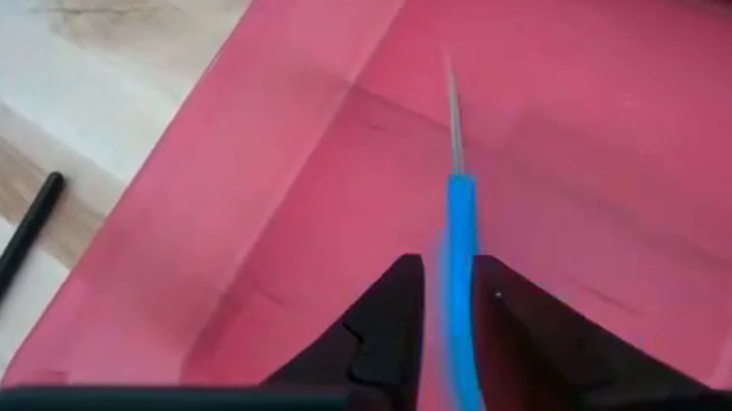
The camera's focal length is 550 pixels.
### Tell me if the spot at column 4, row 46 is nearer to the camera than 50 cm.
yep

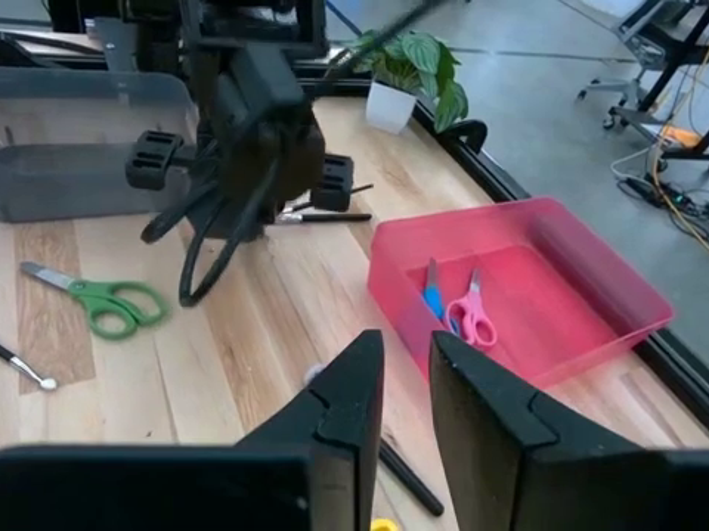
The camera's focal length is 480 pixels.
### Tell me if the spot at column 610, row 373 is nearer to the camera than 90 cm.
yep

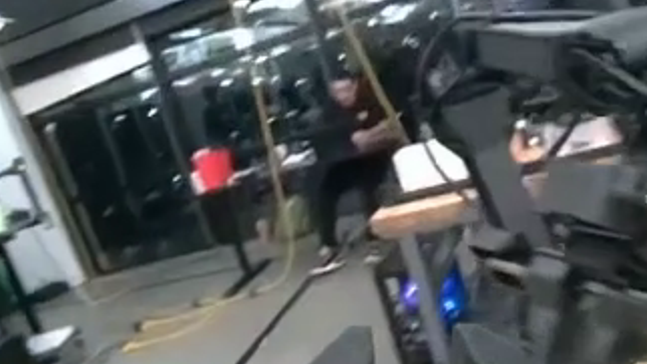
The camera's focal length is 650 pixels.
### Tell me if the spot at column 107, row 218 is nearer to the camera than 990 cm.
yep

